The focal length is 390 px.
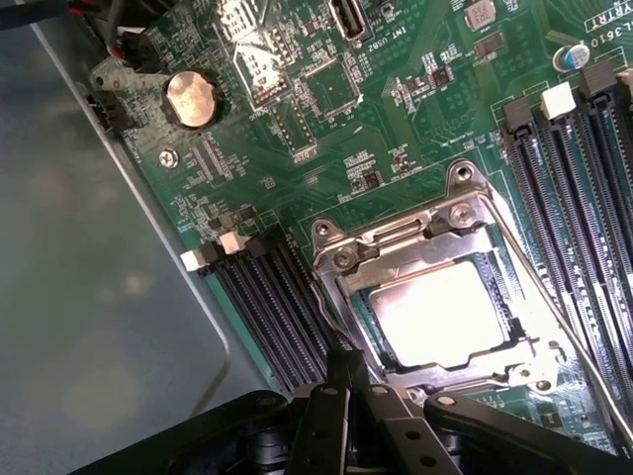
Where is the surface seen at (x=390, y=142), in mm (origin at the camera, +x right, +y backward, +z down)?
(26, -138, -35)

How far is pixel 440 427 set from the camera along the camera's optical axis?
0.305 feet

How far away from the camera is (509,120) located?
0.108m

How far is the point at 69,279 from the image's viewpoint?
0.125 meters

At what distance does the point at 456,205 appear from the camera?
0.134 meters

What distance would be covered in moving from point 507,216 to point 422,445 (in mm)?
89

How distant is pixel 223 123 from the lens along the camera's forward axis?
0.492ft

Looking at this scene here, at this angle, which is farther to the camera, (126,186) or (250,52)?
(126,186)

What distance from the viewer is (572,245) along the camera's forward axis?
133 mm

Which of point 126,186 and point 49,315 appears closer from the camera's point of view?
point 49,315

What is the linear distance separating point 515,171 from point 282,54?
9.0cm

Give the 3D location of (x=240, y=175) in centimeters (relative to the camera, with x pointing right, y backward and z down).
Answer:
(-3.0, -15.6, -2.7)

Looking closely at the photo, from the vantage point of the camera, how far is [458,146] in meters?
0.133

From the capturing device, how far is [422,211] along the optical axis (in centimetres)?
13.9

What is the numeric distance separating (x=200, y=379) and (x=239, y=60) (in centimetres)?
12.6

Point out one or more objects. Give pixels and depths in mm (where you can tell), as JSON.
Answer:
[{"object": "green motherboard", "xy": [327, 149], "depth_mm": 144}, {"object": "cpu", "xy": [451, 313], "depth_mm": 147}, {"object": "thin wire lever", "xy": [554, 306]}, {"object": "coin battery", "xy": [189, 100], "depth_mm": 145}]

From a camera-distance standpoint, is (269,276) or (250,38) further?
(269,276)
